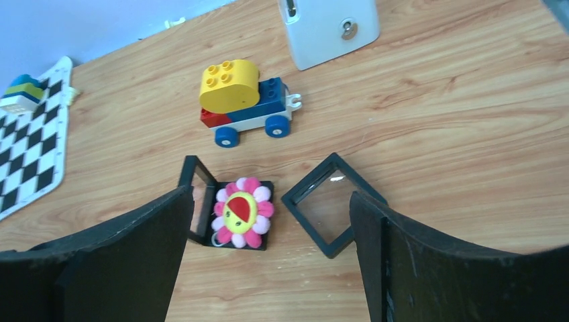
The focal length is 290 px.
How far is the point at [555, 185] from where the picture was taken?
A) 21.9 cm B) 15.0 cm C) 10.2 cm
A
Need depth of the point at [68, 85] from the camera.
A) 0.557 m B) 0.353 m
A
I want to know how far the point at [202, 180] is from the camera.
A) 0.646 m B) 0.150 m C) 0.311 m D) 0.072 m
C
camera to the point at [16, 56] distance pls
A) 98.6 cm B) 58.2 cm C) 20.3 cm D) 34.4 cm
B
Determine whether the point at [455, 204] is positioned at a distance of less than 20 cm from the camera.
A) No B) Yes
A
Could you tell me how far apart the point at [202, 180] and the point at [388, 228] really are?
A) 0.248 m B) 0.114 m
A
